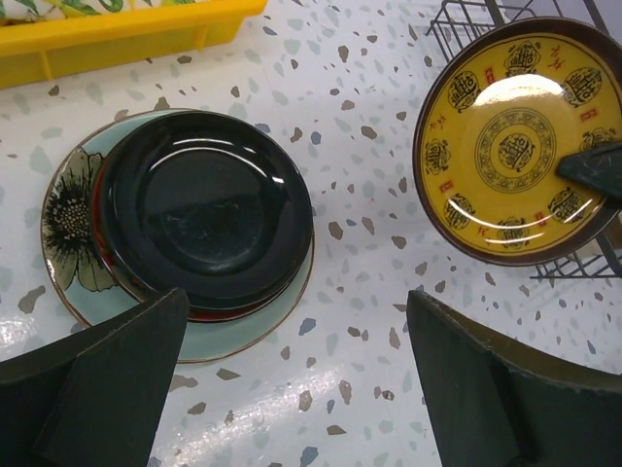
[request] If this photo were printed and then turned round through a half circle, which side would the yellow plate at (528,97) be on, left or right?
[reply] Left.
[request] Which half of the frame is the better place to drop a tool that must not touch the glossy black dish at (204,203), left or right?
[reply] Right.
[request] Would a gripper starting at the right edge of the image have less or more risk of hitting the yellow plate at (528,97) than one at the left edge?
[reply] More.
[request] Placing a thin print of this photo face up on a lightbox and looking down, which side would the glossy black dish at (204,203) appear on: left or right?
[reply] Left.
